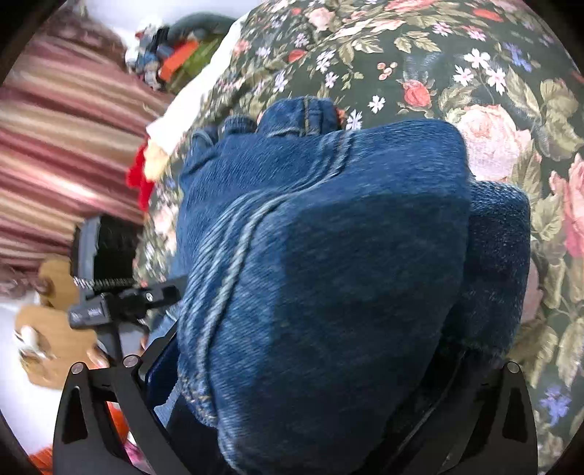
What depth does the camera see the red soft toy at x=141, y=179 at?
Looks like 20 inches.
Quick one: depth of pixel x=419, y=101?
Estimated at 3 inches.
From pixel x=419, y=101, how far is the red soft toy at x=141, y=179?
Straight line: 26 inches.
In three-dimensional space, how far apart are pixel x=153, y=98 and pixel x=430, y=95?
Close to 73 inches.
